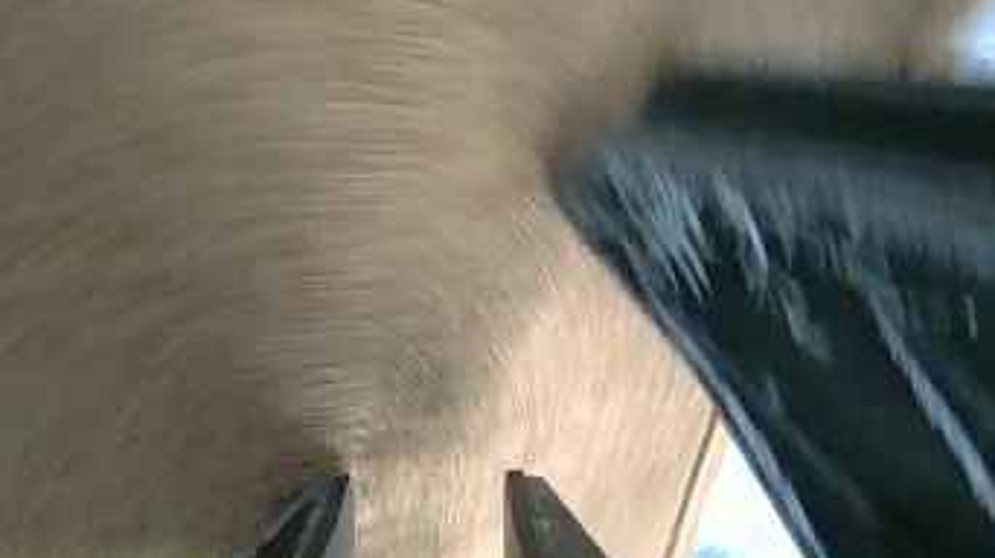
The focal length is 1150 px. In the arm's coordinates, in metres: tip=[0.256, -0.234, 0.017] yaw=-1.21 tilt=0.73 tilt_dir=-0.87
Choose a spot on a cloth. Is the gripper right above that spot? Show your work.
Cloth: pixel (42, 77)
Going straight down, the gripper lands at: (378, 470)
Gap right in the image ≈ -0.034 m
Gap up in the image ≈ 0.066 m
Image right, in the arm's axes = (cos(yaw), sin(yaw)) = (cos(-1.21), sin(-1.21)) = (0.353, -0.936)
Image up, in the arm's axes = (-sin(yaw), cos(yaw)) = (0.936, 0.353)
Move = gap right × image right + gap up × image up = -0.034 × (0.353, -0.936) + 0.066 × (0.936, 0.353) = (0.050, 0.055) m
Target = tip + move = (0.256, -0.234) + (0.050, 0.055) = (0.306, -0.179) m
Length of the move = √(0.050² + 0.055²) = 0.074 m
Lined up (within 0.02 m)? 0.074 ≥ 0.02, so no
